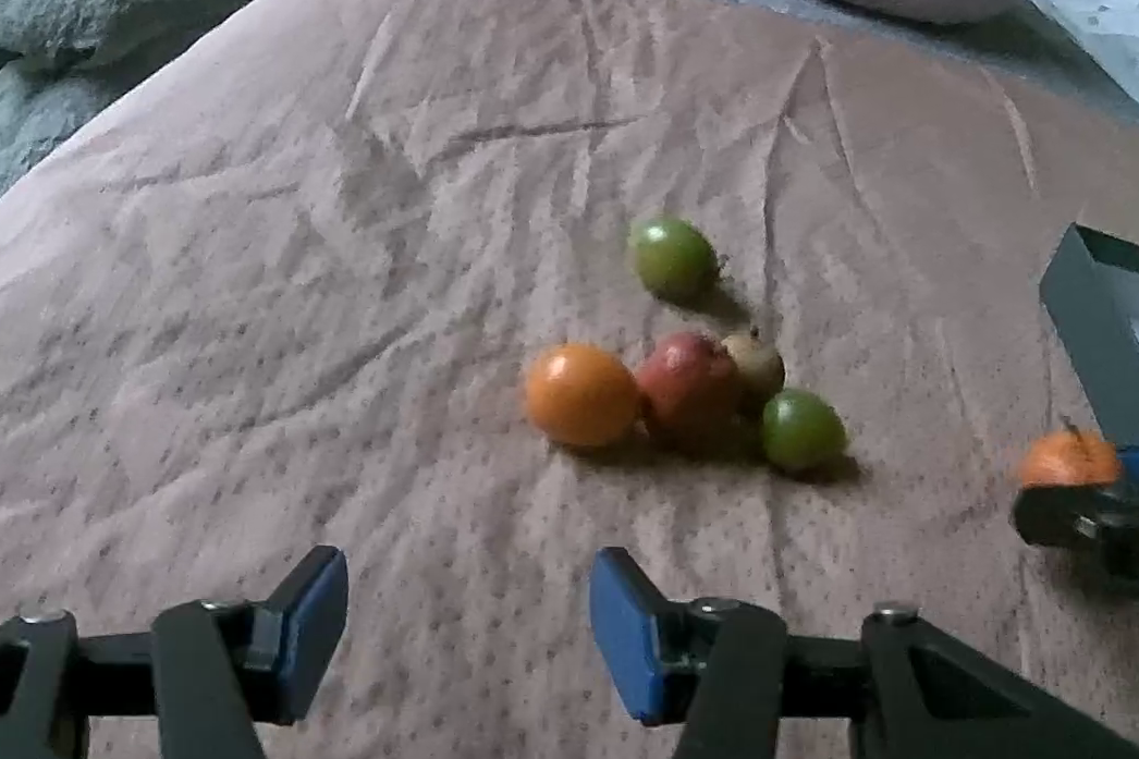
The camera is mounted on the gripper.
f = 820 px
The estimated width of the orange fruit at (x=583, y=398) is 3.6 centimeters.
